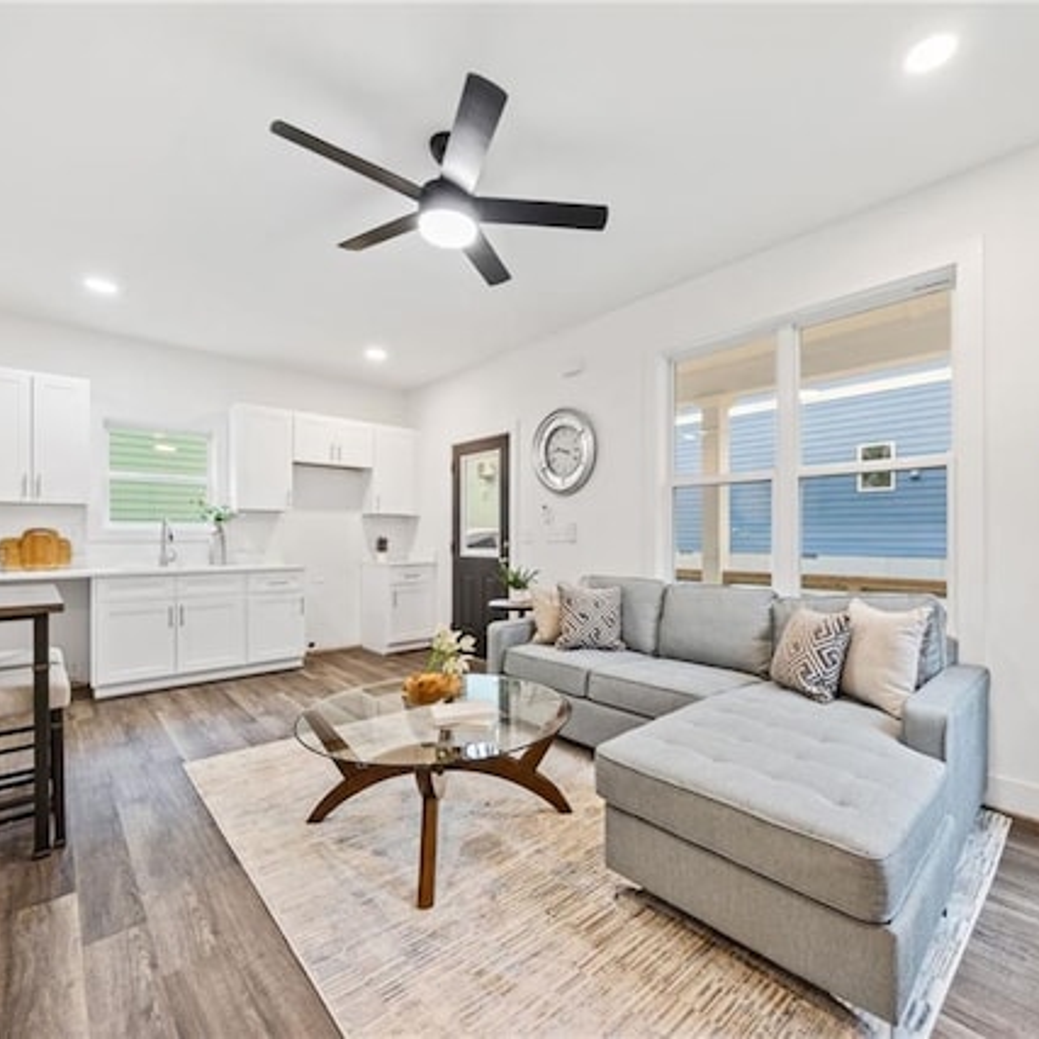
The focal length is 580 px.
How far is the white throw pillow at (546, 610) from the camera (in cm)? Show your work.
Endpoints: (547, 585), (546, 644)
True span ≈ 36.3 cm
Span in the image = √((547 - 546)² + (644 - 585)²) = 59 px
Distance from the camera = focal length · true span / span in the image = 580 · 36.3 / 59 = 356.8 cm
